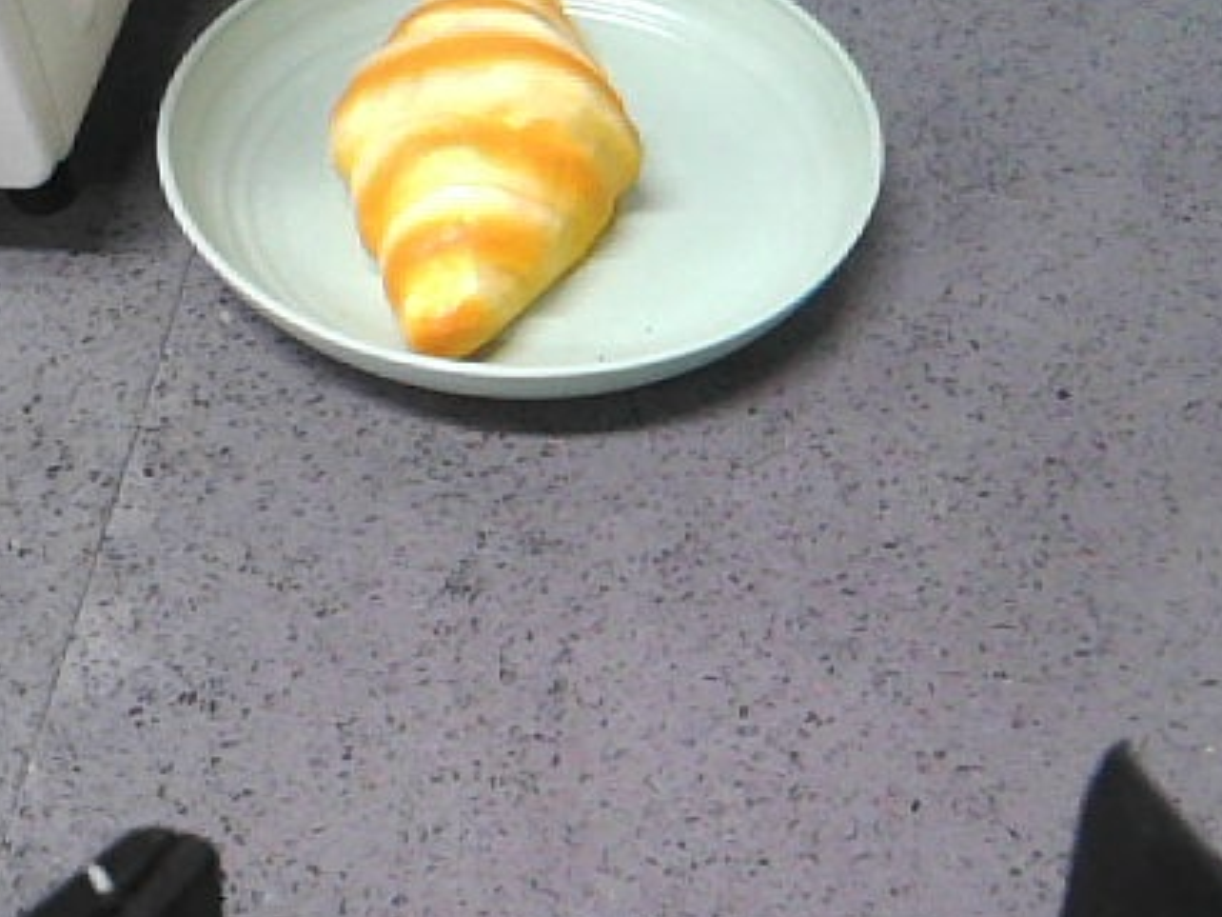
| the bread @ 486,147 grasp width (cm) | 7.6 |
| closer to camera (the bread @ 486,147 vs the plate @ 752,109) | bread |
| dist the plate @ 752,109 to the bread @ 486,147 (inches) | 4.1 |
